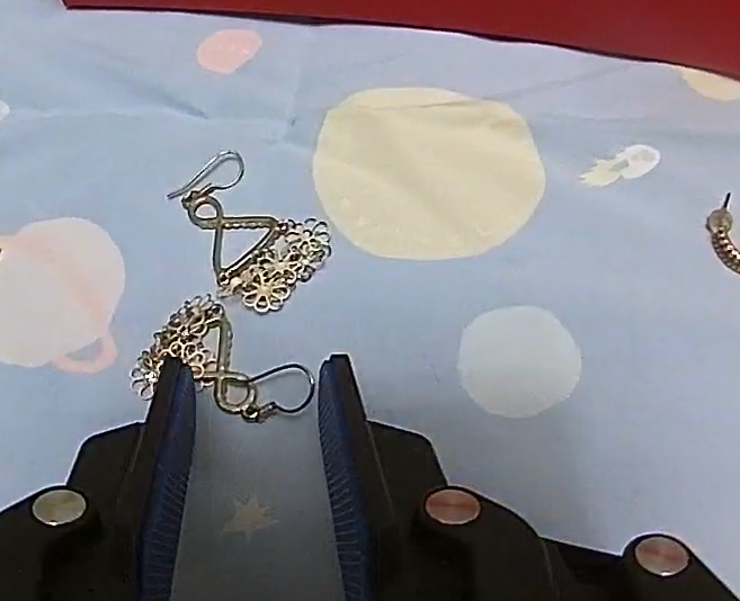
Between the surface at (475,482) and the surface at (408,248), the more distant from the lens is the surface at (408,248).
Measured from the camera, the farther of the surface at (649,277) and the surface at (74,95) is the surface at (74,95).
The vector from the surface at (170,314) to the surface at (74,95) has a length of 8.3 centimeters.
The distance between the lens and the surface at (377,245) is 14.9 centimeters.
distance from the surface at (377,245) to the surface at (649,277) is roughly 5.9 centimeters
